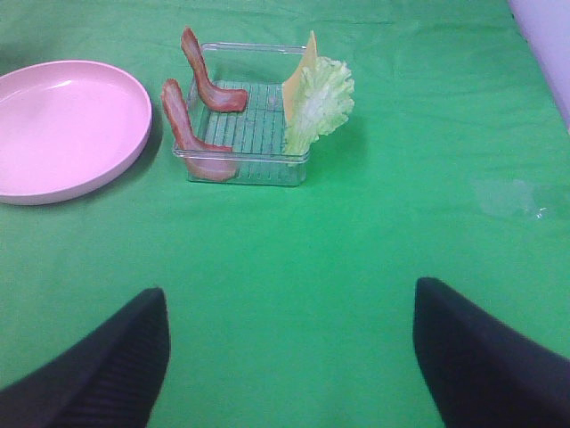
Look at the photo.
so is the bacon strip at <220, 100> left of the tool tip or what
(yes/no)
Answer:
yes
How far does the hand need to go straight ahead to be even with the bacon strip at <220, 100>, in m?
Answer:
Around 0.440 m forward.
